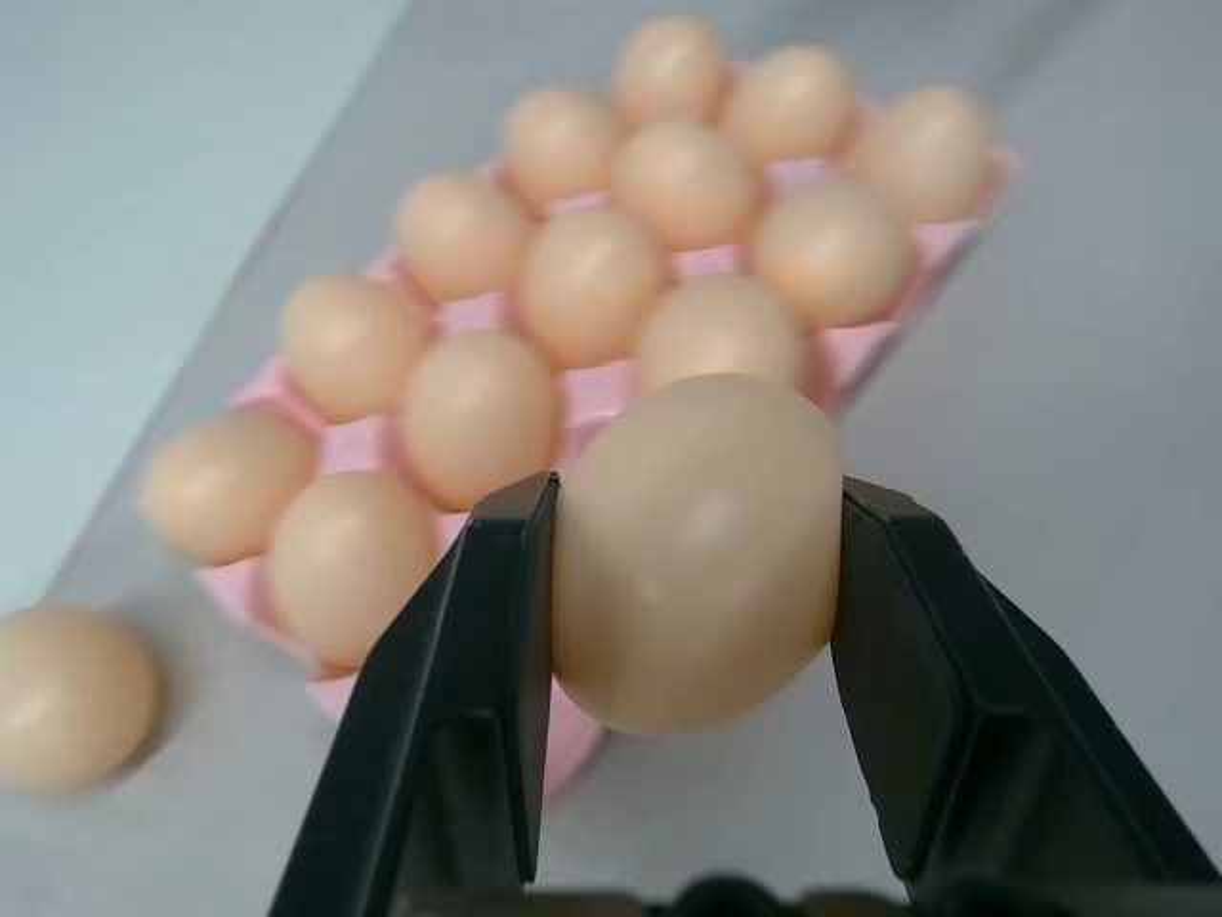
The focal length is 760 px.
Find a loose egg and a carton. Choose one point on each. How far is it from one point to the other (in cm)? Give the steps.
Loose egg: pixel (73, 696), depth: about 16.7 cm
Carton: pixel (575, 392), depth: about 17.7 cm
Gap in the image plane: about 13.2 cm
Depth gap = 17.7 - 16.7 = 1.0 cm
Distance = sqrt(gap in the image plane^2 + depth gap^2) = sqrt(13.2^2 + 1.0^2) = 13.2 cm
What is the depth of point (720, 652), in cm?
8.5
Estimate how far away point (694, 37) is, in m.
0.24
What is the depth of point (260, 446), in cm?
18.1
